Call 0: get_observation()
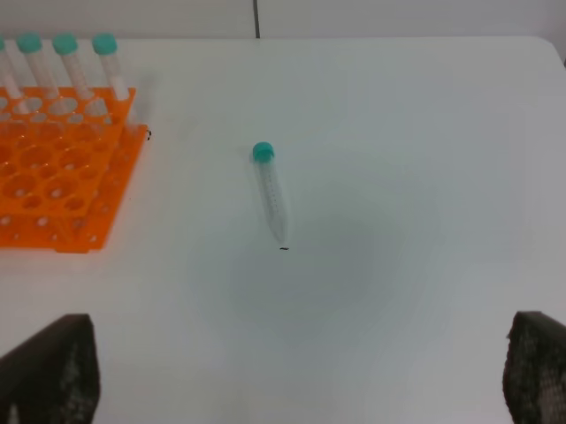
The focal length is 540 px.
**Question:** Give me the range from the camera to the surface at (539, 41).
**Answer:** Around 67.8 cm.

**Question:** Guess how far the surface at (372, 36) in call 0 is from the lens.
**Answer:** Around 69.2 cm.

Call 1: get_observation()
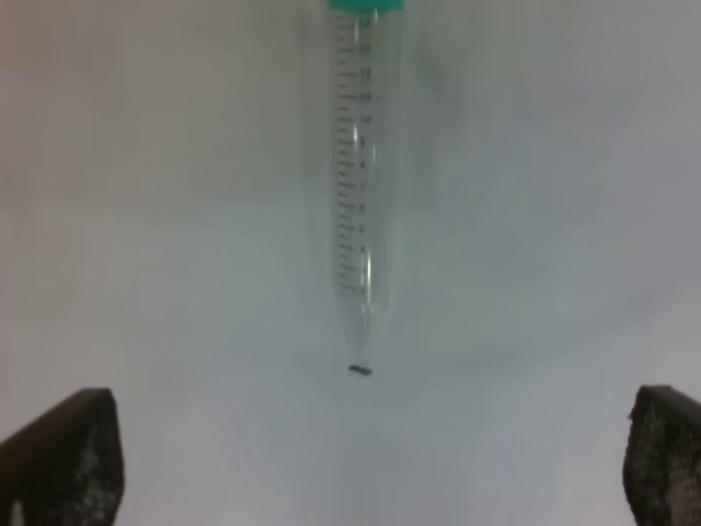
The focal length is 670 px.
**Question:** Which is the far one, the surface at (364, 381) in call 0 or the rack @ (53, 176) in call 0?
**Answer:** The rack @ (53, 176) in call 0.

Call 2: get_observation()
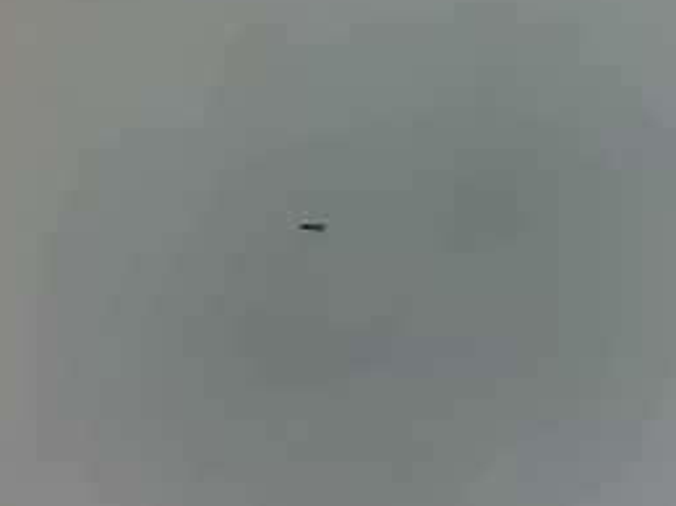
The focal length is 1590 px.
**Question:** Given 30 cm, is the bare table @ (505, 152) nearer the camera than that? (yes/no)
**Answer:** No.

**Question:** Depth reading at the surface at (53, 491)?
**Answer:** Around 41.9 cm.

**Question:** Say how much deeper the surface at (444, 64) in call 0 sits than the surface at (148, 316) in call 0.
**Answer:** Around 22.1 cm.

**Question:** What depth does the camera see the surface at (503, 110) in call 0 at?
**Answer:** Around 58.9 cm.

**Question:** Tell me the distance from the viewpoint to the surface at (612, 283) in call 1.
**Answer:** Around 21.4 cm.

